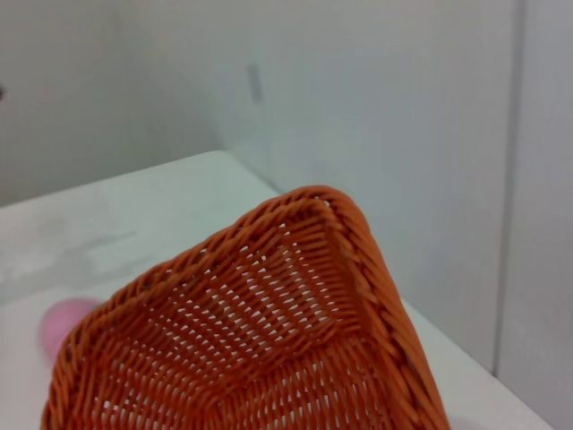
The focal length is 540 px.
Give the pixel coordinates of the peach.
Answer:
[62, 327]

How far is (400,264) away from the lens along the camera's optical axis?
483 mm

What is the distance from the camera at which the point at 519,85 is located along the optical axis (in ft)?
0.968

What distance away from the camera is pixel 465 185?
36.3cm

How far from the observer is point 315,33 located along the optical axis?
0.472 meters

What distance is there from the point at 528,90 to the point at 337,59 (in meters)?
0.197

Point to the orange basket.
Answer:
[260,350]

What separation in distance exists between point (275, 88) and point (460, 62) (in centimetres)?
29.3

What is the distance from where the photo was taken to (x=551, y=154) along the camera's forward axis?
0.955 feet

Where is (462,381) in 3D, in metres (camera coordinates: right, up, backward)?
(0.130, -0.126, -0.418)

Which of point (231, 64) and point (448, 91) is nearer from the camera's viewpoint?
point (448, 91)

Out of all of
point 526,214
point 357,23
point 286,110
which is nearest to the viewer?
point 526,214

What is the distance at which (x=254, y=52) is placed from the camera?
0.604 meters

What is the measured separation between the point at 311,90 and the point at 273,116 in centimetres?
11.2

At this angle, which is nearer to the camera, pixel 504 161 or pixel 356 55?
pixel 504 161

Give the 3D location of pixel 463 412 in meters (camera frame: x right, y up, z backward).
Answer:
(0.122, -0.141, -0.392)

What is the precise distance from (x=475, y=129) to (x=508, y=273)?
9.7cm

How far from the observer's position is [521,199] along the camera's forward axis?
32.2 cm

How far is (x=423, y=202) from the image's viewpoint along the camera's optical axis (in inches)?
16.36
